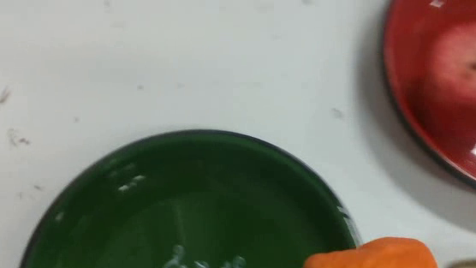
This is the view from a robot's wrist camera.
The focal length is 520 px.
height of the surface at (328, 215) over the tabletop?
It's 0.026 m up.
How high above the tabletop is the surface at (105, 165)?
Its height is 0.030 m.
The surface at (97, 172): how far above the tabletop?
It's 0.030 m up.
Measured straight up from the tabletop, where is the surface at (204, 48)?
Its height is 0.000 m.
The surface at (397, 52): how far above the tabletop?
Its height is 0.029 m.
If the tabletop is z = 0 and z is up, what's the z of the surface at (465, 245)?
Its height is 0.000 m.
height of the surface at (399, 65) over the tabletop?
It's 0.027 m up.
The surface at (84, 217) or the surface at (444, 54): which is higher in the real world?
It's the surface at (444, 54).
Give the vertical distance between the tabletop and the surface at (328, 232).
Its height is 0.021 m.
